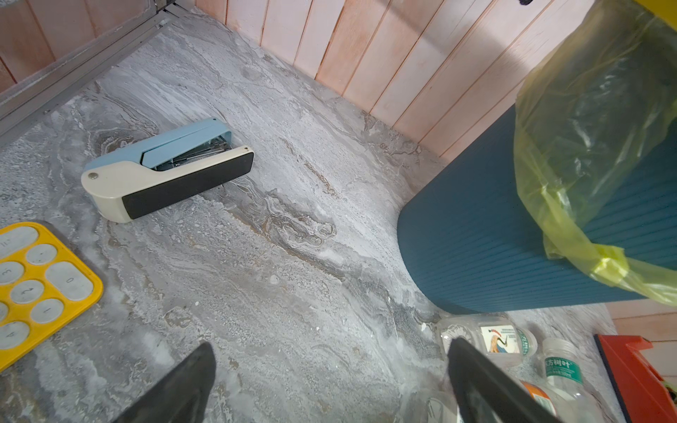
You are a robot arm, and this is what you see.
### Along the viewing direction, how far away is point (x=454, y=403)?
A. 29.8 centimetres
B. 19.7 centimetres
A

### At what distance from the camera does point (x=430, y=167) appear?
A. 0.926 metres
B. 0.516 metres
B

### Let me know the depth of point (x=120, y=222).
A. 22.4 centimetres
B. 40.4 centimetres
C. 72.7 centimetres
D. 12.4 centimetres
A

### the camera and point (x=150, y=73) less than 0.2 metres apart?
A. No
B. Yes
A

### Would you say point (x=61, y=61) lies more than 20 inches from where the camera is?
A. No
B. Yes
A

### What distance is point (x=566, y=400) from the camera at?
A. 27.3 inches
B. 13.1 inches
B

